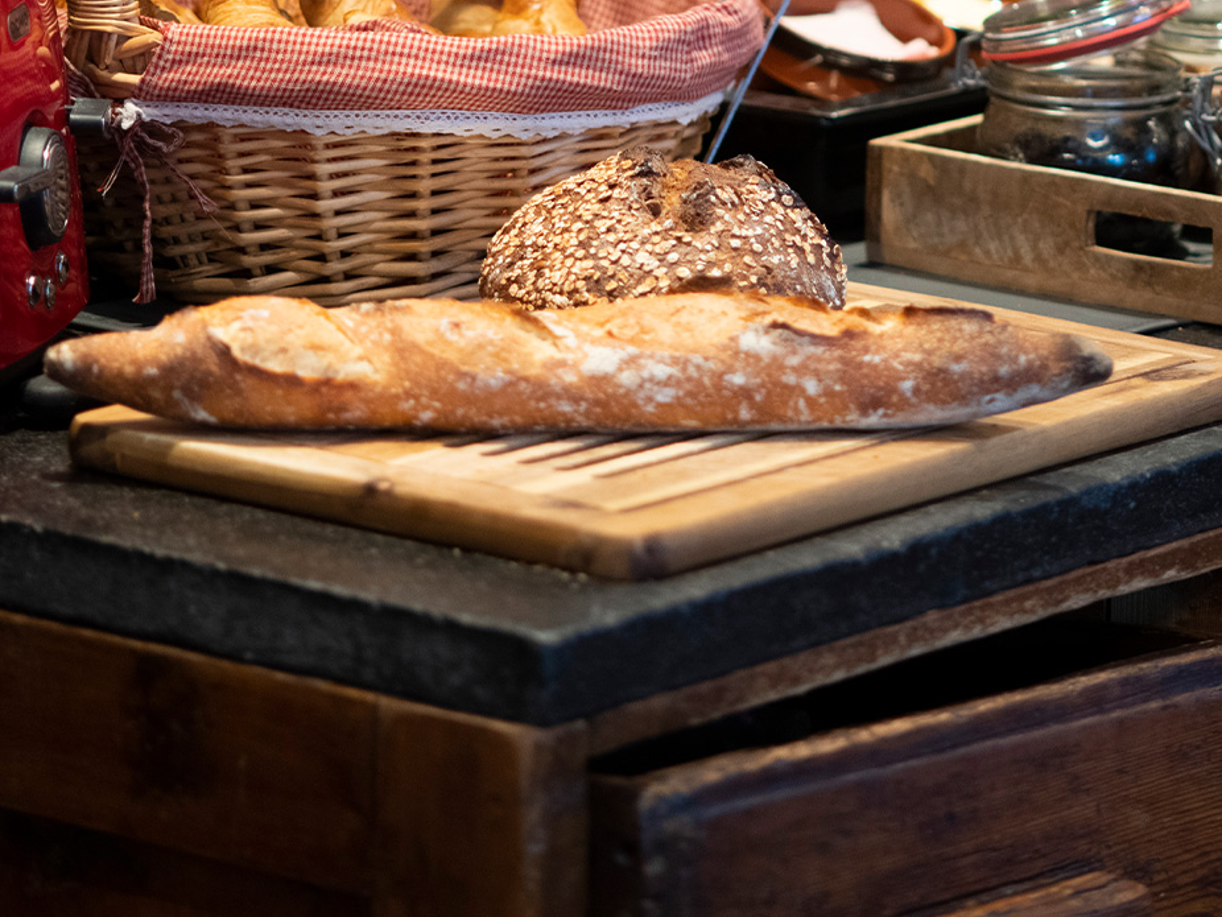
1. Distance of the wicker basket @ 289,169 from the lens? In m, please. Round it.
1.8
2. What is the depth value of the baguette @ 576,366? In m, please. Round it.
1.6
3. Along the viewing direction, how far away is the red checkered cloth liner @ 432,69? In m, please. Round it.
1.7
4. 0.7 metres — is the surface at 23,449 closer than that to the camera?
no
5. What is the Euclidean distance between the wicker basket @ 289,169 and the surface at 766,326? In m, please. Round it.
0.3
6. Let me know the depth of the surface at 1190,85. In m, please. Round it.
1.9
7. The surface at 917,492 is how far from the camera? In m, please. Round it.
1.6
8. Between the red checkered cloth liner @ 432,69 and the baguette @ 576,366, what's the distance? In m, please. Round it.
0.2
